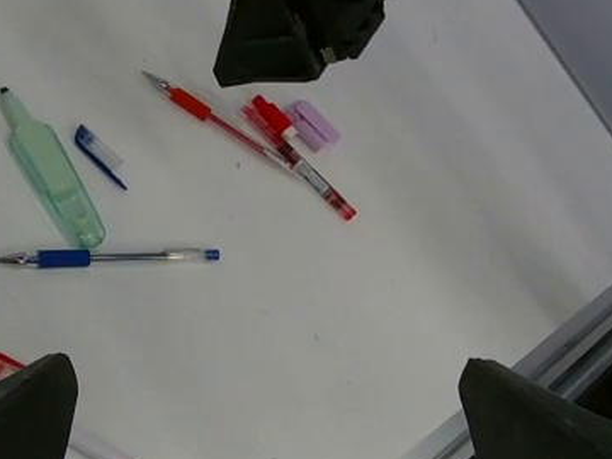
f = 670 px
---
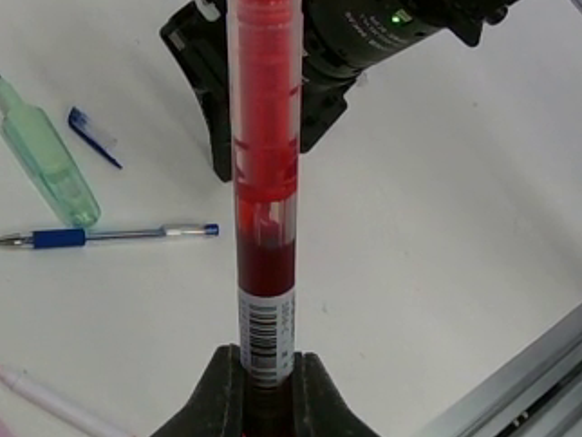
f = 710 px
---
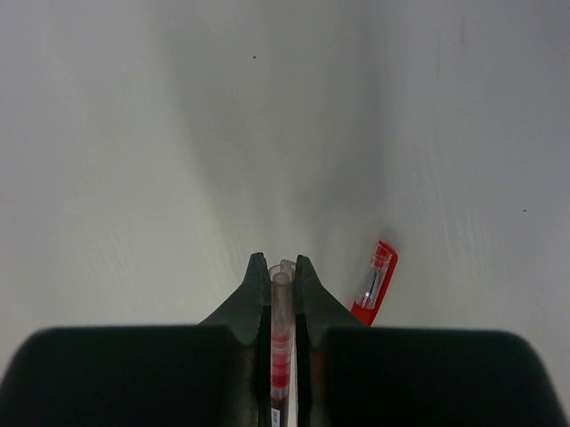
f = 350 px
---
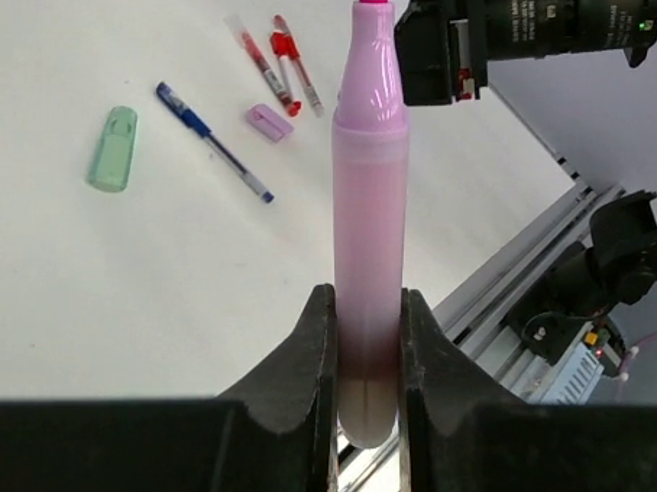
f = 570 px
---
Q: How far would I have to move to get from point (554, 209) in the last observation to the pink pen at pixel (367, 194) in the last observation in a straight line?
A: 68.6 cm
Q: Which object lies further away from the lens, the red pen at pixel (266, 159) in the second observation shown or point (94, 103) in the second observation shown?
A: Point (94, 103) in the second observation shown
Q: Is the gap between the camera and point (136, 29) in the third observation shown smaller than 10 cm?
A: Nope
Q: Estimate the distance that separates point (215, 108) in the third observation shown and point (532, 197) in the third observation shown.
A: 15.4 cm
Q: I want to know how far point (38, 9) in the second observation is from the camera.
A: 48.4 cm
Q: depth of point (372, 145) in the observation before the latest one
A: 16.2 cm
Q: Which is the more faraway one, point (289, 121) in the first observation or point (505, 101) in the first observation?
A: Point (505, 101) in the first observation
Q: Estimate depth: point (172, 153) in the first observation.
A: 45.3 cm
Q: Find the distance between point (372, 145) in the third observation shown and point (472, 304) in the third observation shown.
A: 9.9 cm
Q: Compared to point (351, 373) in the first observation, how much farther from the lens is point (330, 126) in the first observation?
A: 7.6 cm
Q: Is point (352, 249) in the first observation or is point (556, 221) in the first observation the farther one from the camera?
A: Point (556, 221) in the first observation
